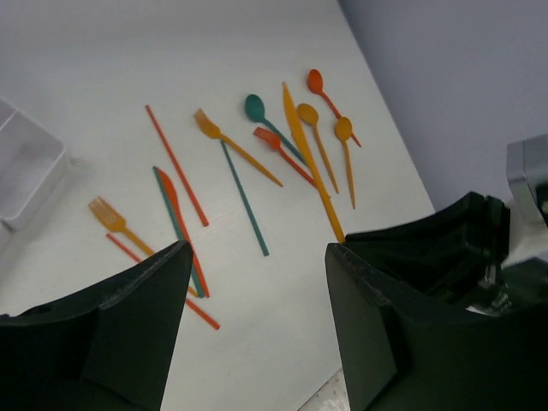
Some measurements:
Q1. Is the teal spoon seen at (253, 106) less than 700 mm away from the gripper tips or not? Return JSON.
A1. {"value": true}

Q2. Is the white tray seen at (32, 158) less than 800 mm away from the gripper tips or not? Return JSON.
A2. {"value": true}

